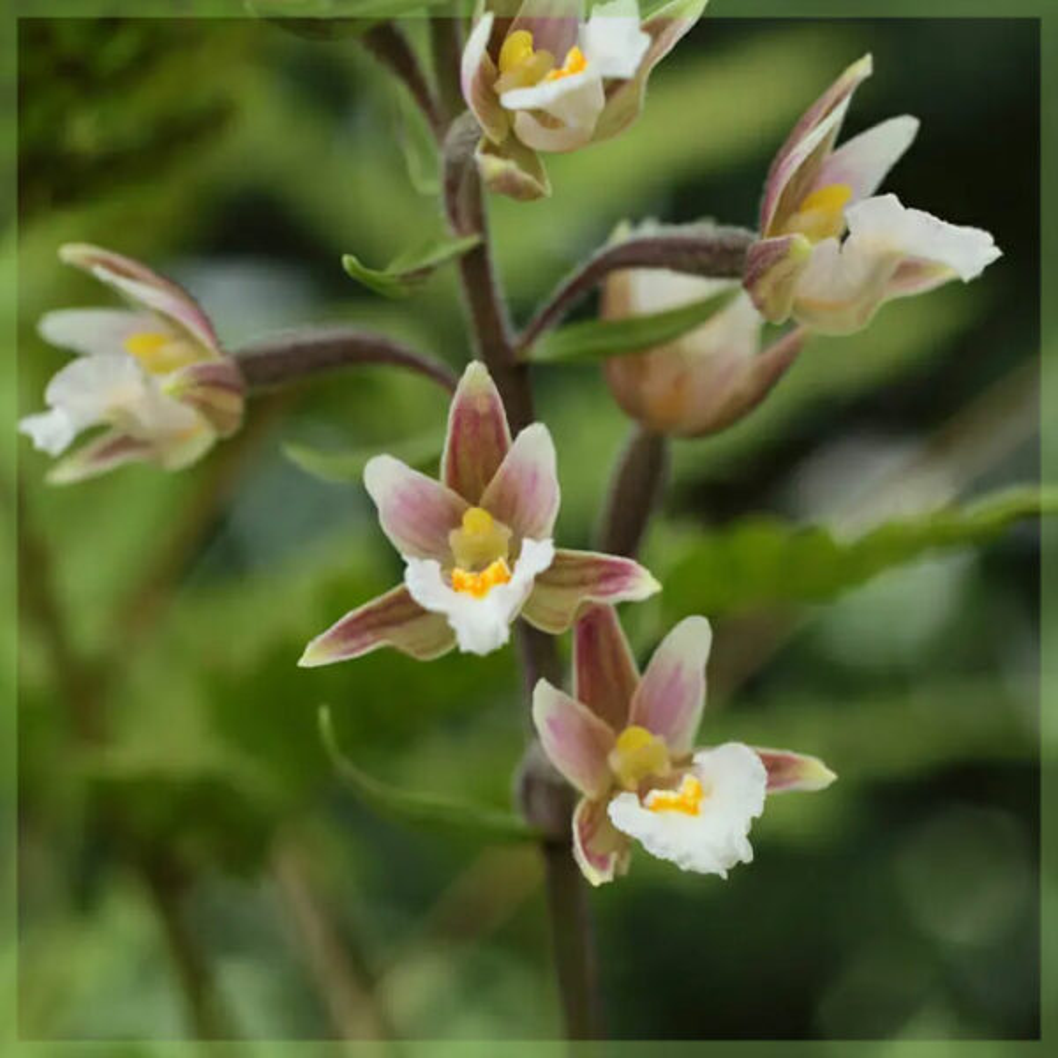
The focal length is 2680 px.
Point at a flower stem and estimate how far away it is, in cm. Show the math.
Location: (529, 644)
Endpoints: (466, 115), (579, 1039)
Size in the image = √((579 - 466)² + (1039 - 115)²) = 931 px
Actual size ≈ 5.9 cm
Depth = focal length · actual size / size in the image = 2680 · 5.9 / 931 = 17.0 cm
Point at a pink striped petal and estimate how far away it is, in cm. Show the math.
Location: (808, 147)
Endpoints: (760, 231), (864, 55)
Size in the image = √((864 - 760)² + (231 - 55)²) = 204 px
Actual size ≈ 1.3 cm
Depth = focal length · actual size / size in the image = 2680 · 1.3 / 204 = 17.1 cm
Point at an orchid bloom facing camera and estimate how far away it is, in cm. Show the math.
Location: (476, 542)
Endpoints: (314, 665), (554, 450)
Size in the image = √((554 - 314)² + (665 - 450)²) = 322 px
Actual size ≈ 2.0 cm
Depth = focal length · actual size / size in the image = 2680 · 2.0 / 322 = 16.6 cm
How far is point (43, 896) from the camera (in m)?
0.252
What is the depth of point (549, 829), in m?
0.172
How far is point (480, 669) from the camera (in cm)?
21.0
